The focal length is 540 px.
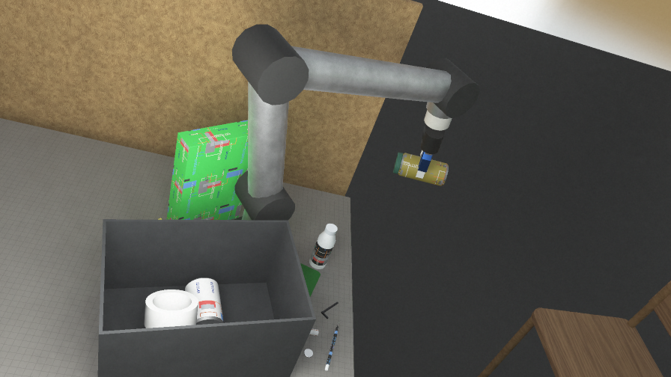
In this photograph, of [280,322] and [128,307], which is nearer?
[280,322]

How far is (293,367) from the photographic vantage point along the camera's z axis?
1.14m

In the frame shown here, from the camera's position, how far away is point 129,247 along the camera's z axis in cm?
112.8

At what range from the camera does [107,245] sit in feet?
3.63

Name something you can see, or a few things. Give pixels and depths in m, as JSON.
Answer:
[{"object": "box", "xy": [208, 173], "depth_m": 1.280}, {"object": "bottle", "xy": [323, 247], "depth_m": 1.371}, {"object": "jar", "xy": [411, 168], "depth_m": 1.586}, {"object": "pen", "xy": [332, 347], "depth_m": 1.251}]

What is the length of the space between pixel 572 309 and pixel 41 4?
2.49 meters

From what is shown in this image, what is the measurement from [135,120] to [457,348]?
1.53m

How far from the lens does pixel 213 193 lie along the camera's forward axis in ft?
4.40

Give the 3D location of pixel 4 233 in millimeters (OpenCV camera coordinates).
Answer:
(-751, 103, 1231)

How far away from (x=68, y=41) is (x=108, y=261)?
68.3cm

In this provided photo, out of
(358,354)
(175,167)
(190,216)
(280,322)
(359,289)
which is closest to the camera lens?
(280,322)

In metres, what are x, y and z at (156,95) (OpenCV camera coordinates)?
(-0.520, -0.270, 1.570)

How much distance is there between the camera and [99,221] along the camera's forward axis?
133.3 cm

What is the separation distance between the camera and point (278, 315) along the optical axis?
48.57 inches

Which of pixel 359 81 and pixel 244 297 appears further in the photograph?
pixel 244 297

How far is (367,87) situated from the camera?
117.5 cm

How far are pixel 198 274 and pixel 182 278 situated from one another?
0.125 ft

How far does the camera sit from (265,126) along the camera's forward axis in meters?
1.10
